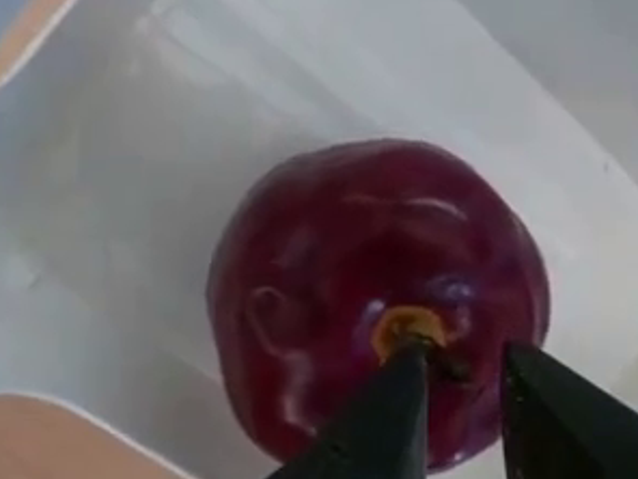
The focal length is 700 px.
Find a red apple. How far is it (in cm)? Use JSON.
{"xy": [378, 253], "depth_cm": 11.3}
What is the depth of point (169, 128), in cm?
17.3
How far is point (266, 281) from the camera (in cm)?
11.8
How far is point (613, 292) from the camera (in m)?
0.214
